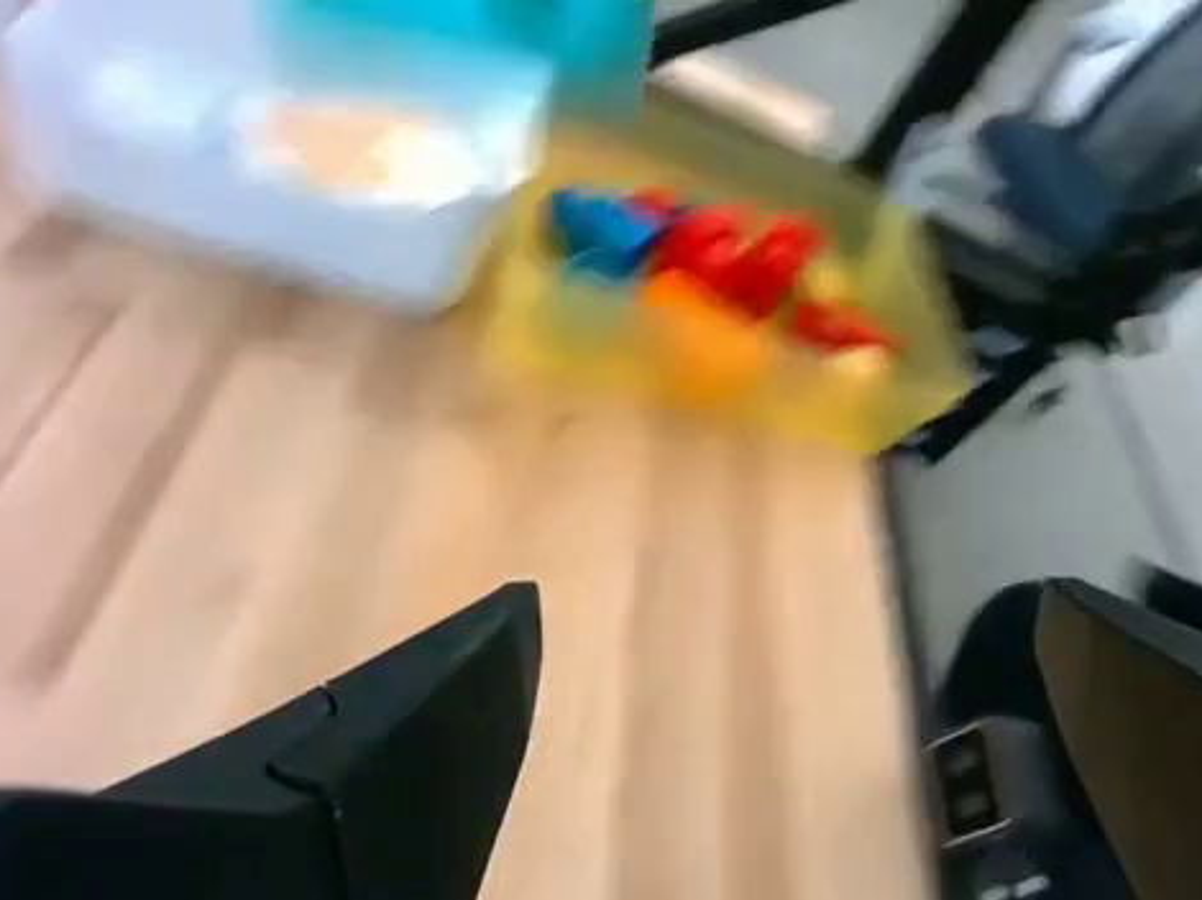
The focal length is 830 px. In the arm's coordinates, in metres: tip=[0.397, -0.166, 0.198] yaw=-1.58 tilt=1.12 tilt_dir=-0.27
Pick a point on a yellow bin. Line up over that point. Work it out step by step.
Yellow bin: pixel (576, 331)
Going straight down, the gripper lands: below the picture
Gap right in the picture ≈ 0.004 m
Gap up in the picture ≈ 0.244 m
Picture right, in the arm's axes = (cos(yaw), sin(yaw)) = (cos(-1.58), sin(-1.58)) = (-0.009, -1.000)
Picture up, in the arm's axes = (-sin(yaw), cos(yaw)) = (1.000, -0.009)
Move = gap right * picture right + gap up * picture up = 0.004 * (-0.009, -1.000) + 0.244 * (1.000, -0.009) = (0.244, -0.006) m
Goal = tip + move = (0.397, -0.166) + (0.244, -0.006) = (0.641, -0.172) m
Length of the move = sqrt(0.244^2 + (-0.006)^2) = 0.244 m
Lined up already (within 0.02 m)? 0.244 >= 0.02, so no
